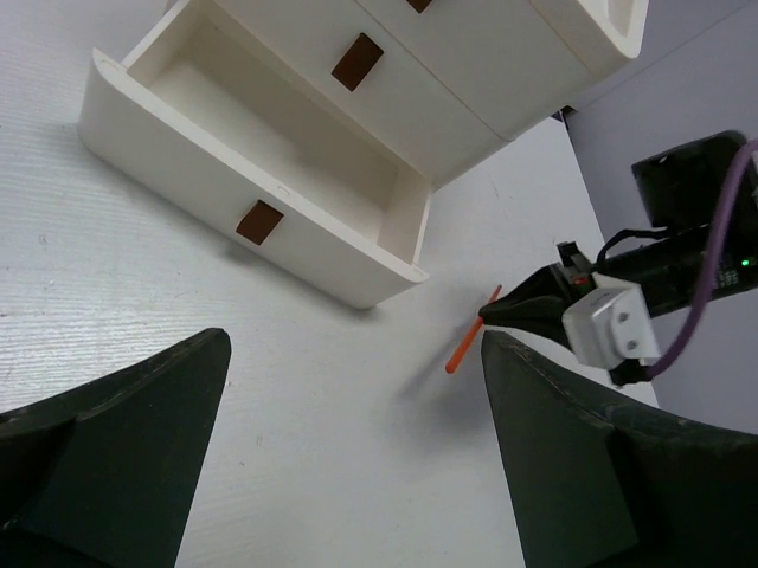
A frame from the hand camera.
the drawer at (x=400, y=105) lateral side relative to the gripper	right
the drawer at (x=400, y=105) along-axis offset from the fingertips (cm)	25
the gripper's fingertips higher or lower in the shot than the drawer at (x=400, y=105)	lower
